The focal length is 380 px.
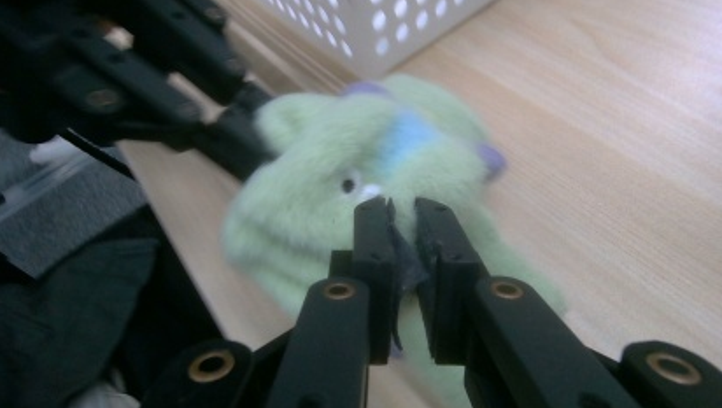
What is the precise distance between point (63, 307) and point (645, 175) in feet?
1.182

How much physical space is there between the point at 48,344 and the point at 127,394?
0.065 m

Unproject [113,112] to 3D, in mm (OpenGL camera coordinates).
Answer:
(-70, 26, -107)

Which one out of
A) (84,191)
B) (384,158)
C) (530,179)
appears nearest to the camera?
(384,158)

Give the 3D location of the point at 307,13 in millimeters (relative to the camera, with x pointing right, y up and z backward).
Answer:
(-32, 114, -226)

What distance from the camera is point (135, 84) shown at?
11.3 centimetres

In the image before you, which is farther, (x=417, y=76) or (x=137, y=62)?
(x=417, y=76)

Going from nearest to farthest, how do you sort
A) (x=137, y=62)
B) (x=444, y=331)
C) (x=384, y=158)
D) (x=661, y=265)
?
(x=444, y=331) < (x=384, y=158) < (x=137, y=62) < (x=661, y=265)

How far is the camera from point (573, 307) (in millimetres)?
145

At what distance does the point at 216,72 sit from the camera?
142 millimetres

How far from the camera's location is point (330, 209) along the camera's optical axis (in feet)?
0.322

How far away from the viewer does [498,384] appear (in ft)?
0.198

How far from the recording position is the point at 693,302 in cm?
13.9

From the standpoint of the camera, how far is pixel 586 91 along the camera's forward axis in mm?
199

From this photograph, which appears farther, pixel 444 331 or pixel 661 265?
pixel 661 265

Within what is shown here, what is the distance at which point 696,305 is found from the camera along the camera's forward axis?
0.138 meters

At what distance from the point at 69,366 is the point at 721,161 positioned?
14.56 inches

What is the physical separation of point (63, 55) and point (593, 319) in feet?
0.636

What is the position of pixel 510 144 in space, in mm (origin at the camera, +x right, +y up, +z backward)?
(75, 30, -189)

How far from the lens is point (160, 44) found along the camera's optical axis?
0.468 ft

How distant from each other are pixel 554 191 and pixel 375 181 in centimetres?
11.3

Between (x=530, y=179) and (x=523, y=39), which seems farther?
(x=523, y=39)

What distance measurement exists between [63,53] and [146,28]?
40 millimetres
